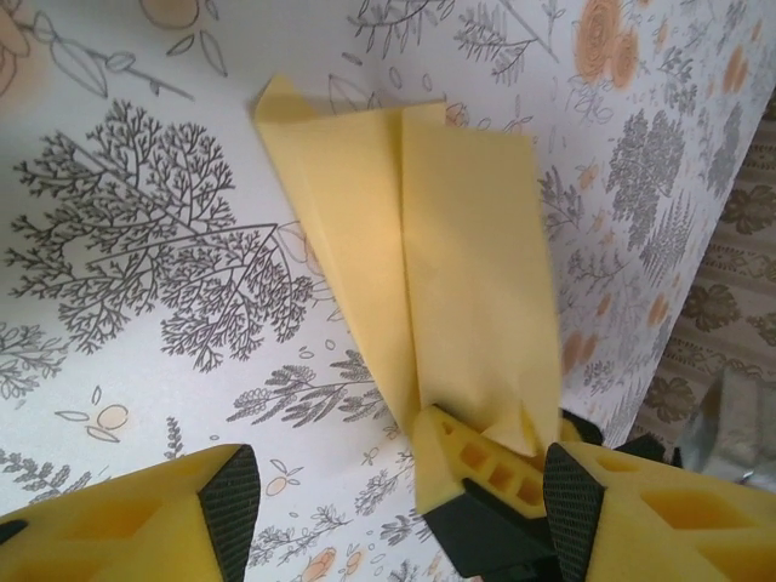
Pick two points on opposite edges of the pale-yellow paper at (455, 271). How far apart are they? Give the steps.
Physical size ≈ 13.1 cm
Edge pixels: (380, 110), (540, 450)
Apparent size = sqrt((540 - 380)^2 + (450 - 110)^2) = 376 px
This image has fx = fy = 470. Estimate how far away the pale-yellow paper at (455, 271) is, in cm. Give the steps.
Distance = focal length * physical size / apparent size = 470 * 13.1 / 376 = 16.4 cm
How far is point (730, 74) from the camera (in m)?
0.420
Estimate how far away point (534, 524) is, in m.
0.158
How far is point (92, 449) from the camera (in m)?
0.123
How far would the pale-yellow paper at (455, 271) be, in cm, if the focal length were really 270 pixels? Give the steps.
Distance = focal length * physical size / apparent size = 270 * 13.1 / 376 = 9.4 cm
